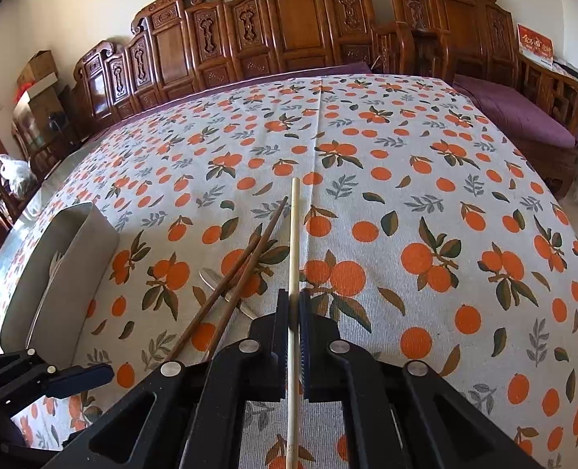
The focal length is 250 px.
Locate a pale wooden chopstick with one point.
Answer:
[294,238]

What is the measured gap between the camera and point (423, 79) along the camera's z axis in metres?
0.432

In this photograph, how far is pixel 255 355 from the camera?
74 millimetres

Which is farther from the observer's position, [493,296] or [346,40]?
[346,40]

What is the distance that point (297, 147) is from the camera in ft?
0.942

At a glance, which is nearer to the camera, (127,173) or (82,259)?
(82,259)

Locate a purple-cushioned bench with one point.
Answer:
(510, 113)

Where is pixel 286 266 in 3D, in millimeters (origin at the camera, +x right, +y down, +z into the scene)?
(-2, 23, 181)

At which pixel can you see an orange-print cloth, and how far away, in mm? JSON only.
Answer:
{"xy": [416, 205], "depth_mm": 195}

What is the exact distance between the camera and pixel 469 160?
22.3 cm

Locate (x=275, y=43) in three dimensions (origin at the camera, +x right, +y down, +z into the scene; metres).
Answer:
(-0.070, -0.899, 0.926)

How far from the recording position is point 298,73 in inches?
36.52

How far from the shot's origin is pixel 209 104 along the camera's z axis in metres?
0.500

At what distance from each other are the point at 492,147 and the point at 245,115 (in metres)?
0.390

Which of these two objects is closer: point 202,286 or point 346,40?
point 202,286

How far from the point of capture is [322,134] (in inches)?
11.77

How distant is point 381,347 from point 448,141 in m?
0.268

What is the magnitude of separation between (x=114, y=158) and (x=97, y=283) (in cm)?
37.4

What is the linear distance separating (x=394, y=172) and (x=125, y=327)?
287 millimetres

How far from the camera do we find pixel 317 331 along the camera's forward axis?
0.089m
